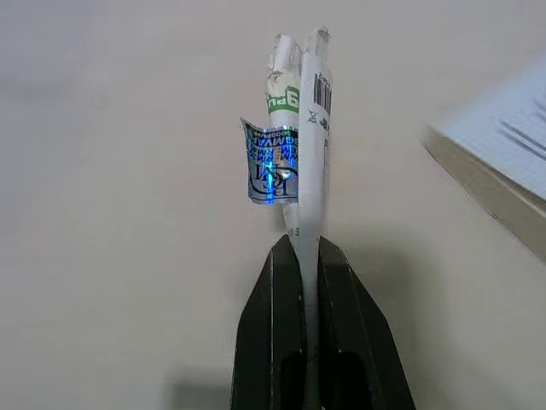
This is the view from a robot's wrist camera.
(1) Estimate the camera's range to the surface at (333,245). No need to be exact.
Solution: ~9 cm.
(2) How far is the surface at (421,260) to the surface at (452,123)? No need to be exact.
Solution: ~7 cm.
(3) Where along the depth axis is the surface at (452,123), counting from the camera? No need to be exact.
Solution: ~17 cm.
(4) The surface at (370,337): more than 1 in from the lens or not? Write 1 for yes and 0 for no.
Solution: 1
